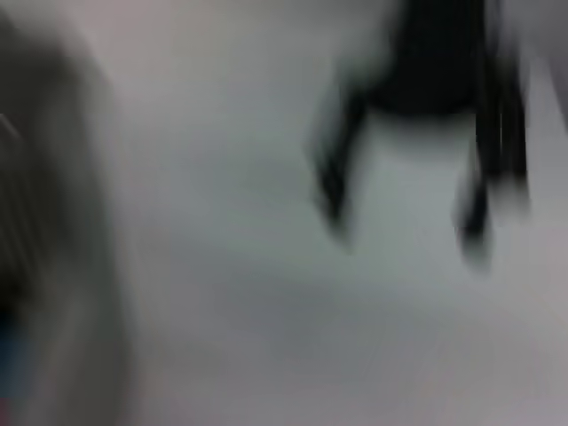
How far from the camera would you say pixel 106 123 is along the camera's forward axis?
508 mm

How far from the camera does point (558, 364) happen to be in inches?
15.22

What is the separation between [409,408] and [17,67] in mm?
300

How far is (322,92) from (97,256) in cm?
38.1

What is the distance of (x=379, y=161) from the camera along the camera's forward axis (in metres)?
0.515

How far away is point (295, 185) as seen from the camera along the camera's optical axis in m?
0.481

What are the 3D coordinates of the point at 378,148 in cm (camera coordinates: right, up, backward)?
(9.7, 6.6, -52.7)

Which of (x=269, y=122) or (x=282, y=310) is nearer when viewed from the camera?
(x=282, y=310)

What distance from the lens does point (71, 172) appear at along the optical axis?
19.9 centimetres

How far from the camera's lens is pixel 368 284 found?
41.5cm

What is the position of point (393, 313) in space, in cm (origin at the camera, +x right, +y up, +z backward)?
(8.5, -7.2, -39.9)

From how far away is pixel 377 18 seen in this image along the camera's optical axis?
704 mm

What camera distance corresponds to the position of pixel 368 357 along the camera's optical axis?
37.3cm

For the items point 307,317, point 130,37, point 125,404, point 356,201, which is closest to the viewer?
point 125,404

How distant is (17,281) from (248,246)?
0.165 m

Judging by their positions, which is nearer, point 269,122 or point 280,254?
point 280,254

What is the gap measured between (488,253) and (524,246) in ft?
0.117

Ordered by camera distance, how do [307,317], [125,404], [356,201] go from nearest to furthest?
1. [125,404]
2. [307,317]
3. [356,201]

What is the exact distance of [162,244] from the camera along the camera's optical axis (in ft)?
1.379

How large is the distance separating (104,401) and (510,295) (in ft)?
1.001

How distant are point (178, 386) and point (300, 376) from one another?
0.258ft

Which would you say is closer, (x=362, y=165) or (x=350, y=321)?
(x=350, y=321)

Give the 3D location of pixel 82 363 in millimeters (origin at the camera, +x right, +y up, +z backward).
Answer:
(-91, -68, -253)
